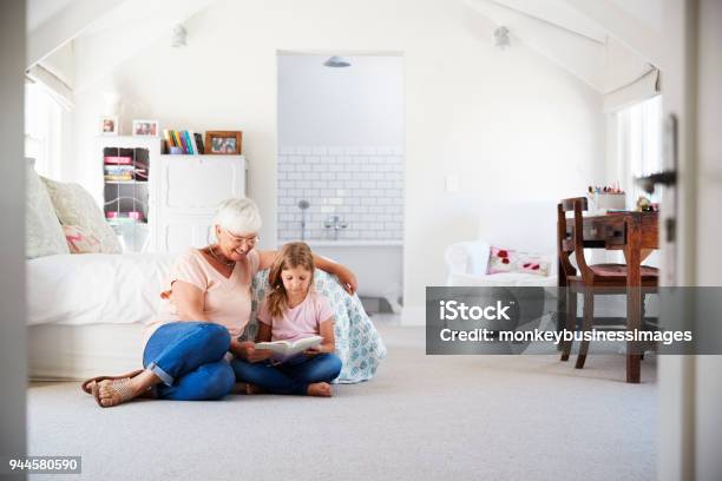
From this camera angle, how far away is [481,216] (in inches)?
231

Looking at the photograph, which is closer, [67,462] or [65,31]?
[67,462]

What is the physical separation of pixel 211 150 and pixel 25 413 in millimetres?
4863

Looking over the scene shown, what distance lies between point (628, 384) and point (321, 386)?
138 centimetres

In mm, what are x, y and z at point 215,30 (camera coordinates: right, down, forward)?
(-1134, -1639, 6004)

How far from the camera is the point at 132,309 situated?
343 centimetres

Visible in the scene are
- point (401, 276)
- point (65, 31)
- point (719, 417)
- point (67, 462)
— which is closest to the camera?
point (719, 417)

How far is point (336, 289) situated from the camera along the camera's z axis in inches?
134

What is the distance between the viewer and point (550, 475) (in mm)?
2006

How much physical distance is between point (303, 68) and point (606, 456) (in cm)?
659

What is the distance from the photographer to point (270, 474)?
78.8 inches

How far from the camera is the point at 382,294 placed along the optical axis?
7293 mm

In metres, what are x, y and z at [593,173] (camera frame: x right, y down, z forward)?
(1.82, -0.52, 6.04)

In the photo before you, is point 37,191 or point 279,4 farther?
point 279,4

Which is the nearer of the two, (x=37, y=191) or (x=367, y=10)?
(x=37, y=191)

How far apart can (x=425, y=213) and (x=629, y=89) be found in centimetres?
174

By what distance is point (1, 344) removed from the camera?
3.68 feet

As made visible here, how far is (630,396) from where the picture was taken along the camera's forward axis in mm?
3143

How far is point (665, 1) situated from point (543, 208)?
4396 mm

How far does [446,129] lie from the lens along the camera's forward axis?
6.05 m

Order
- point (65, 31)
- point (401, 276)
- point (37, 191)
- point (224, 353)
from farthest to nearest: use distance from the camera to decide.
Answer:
point (401, 276) → point (65, 31) → point (37, 191) → point (224, 353)

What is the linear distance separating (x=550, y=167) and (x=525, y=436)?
393 centimetres

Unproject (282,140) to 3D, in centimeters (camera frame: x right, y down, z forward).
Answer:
(-85, -108, 834)
